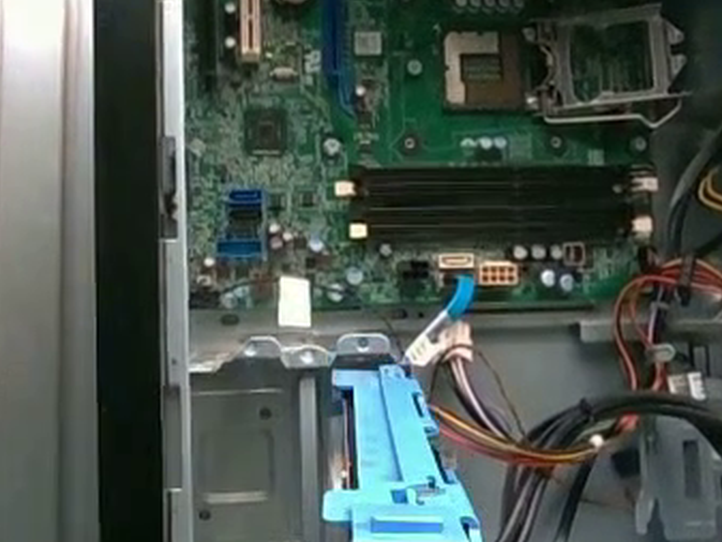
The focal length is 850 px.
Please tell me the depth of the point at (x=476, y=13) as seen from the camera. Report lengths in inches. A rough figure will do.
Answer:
17
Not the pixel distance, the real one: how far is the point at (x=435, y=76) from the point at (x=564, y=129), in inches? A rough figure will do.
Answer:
3
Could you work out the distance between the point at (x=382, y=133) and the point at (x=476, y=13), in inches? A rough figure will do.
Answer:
3
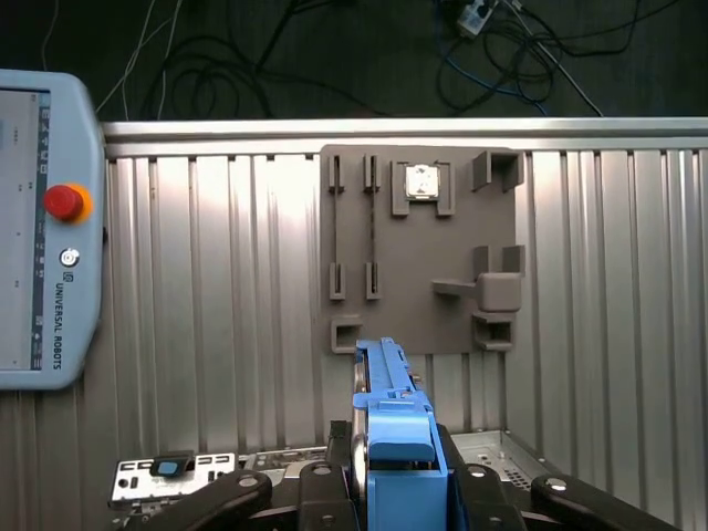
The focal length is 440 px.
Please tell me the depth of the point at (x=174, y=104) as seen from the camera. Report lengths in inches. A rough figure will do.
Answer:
49
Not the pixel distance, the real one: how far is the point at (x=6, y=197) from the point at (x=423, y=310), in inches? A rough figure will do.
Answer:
16
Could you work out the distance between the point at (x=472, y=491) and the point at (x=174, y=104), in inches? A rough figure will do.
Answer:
54
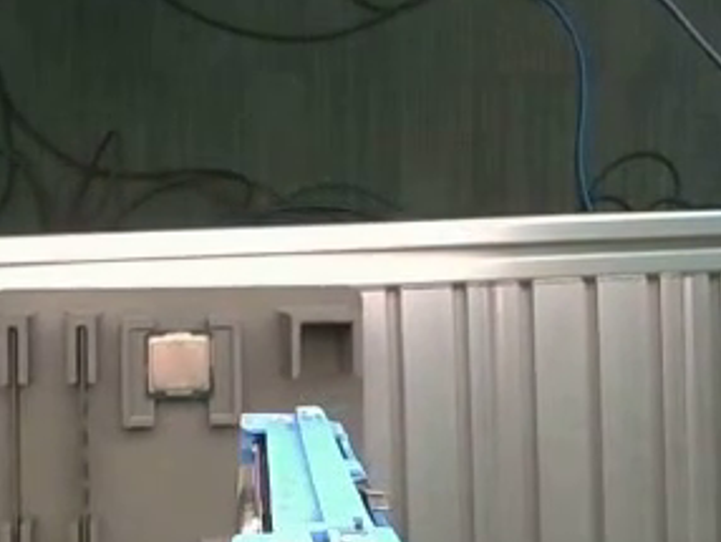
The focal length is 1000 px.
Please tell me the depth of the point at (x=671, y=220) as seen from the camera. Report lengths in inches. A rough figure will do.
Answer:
24
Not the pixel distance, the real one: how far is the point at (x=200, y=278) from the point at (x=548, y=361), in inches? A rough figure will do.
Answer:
8
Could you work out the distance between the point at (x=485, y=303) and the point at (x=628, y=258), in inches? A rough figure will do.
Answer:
4
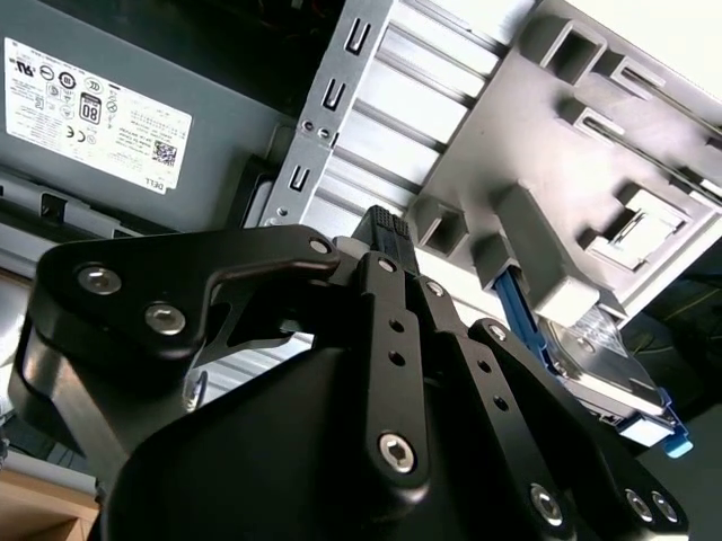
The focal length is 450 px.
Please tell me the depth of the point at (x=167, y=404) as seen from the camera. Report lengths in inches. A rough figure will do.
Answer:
3
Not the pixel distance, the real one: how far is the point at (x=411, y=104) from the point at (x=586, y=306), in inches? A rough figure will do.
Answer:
8
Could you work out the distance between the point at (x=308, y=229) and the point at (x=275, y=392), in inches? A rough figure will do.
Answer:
2
